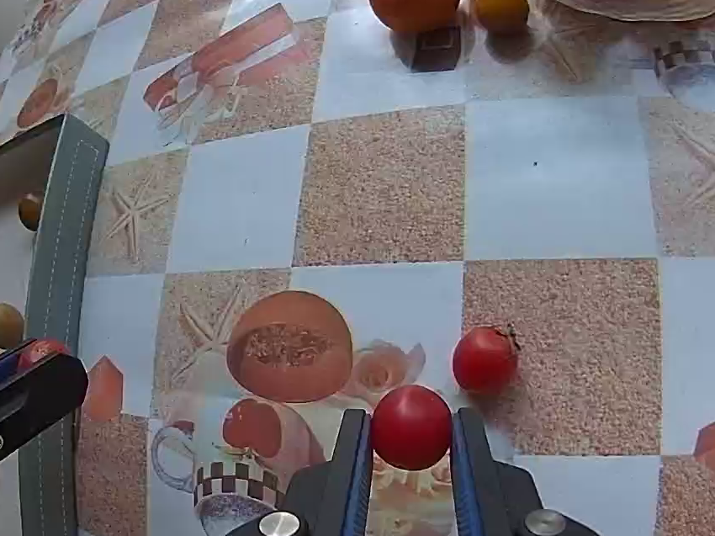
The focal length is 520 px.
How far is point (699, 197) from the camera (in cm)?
15.6
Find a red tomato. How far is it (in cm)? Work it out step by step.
Location: (409, 429)
Edges: (410, 384), (410, 469)
Apparent span = 469 - 384 = 85 px
Real span ≈ 2.0 cm
Depth = focal length · real span / apparent span = 520 · 2.0 / 85 = 12.2 cm
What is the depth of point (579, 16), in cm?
18.5
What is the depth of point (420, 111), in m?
0.194
